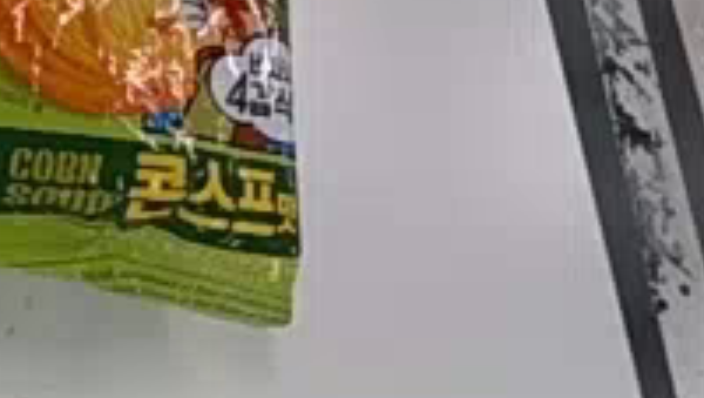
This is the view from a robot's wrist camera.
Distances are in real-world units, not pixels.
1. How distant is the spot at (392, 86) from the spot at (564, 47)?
Straight line: 199.7 cm.
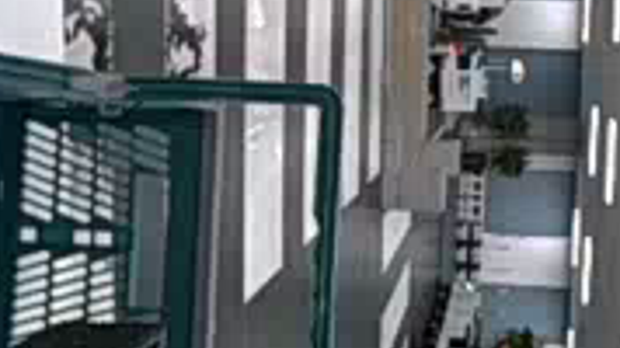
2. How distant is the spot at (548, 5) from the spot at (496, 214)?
Straight line: 386.9 cm.
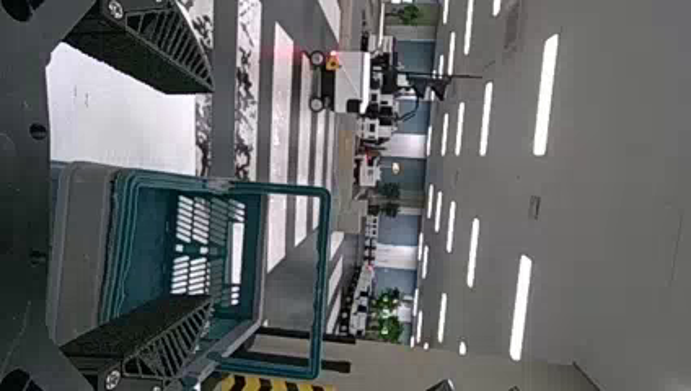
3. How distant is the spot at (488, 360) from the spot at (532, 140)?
Straight line: 257.3 cm.
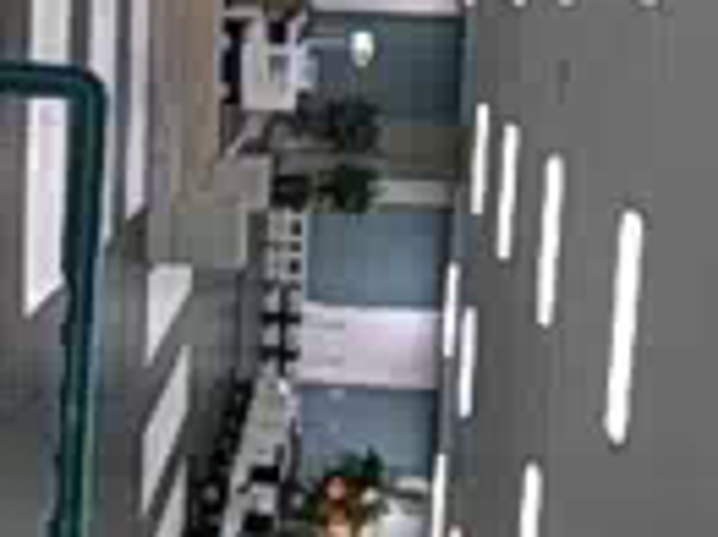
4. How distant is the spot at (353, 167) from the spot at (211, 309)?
Straight line: 359.7 cm.
